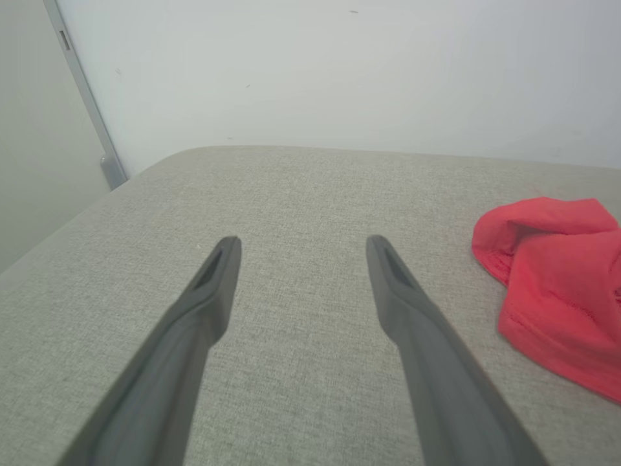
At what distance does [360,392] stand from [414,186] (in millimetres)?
232

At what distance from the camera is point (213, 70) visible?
0.623 metres

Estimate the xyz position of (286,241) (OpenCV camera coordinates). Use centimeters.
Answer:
(-2.2, 0.7, 27.7)

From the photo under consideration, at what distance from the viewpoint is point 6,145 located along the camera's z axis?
22.56 inches

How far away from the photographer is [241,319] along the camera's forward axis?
0.716 feet

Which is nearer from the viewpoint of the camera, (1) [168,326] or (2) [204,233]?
(1) [168,326]

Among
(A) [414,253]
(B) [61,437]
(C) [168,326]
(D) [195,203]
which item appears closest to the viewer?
(C) [168,326]

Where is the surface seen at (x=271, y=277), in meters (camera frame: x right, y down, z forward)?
(-0.031, 0.034, 0.245)

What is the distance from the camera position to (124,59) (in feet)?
2.148

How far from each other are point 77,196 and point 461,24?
86.8cm

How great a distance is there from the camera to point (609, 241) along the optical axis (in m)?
0.162

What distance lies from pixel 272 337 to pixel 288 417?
4.9 centimetres

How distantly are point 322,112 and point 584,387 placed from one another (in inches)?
22.46

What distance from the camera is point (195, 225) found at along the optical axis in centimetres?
31.0

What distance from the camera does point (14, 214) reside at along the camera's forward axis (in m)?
0.609

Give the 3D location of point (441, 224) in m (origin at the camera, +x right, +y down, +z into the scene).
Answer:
(0.116, -0.008, 0.281)

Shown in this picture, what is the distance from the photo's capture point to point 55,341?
218mm

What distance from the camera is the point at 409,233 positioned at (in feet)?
0.897

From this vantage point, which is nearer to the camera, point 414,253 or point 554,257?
point 554,257

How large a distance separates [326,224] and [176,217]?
0.155m

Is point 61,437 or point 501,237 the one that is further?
point 501,237

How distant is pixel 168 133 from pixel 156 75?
5.10 inches

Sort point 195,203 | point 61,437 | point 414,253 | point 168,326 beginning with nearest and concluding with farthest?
point 168,326
point 61,437
point 414,253
point 195,203
